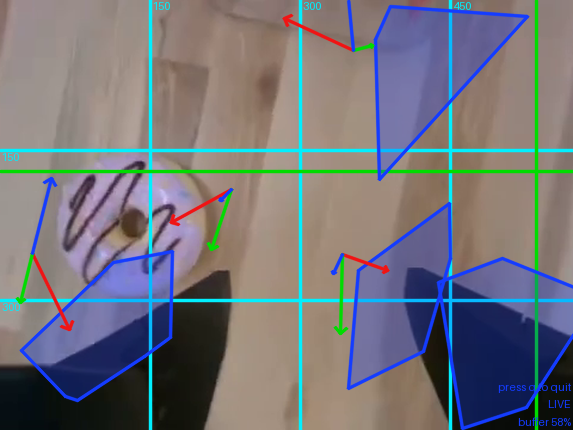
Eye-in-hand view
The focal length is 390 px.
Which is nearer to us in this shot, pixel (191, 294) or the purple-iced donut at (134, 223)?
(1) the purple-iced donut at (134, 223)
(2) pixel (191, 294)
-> 2
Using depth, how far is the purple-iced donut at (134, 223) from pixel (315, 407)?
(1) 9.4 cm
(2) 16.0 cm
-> 2
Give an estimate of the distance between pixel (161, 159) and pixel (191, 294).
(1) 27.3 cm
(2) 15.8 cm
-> 2
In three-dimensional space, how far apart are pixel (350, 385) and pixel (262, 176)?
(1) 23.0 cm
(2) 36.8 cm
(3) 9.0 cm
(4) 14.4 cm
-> 4
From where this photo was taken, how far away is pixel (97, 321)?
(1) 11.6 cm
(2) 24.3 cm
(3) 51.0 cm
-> 2
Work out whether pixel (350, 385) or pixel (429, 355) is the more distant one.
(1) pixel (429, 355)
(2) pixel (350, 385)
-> 2
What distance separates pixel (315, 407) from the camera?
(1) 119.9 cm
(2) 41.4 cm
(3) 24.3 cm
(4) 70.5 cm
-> 3
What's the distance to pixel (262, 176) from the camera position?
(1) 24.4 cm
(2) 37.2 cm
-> 1
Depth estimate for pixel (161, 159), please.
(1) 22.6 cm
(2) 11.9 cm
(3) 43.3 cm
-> 1
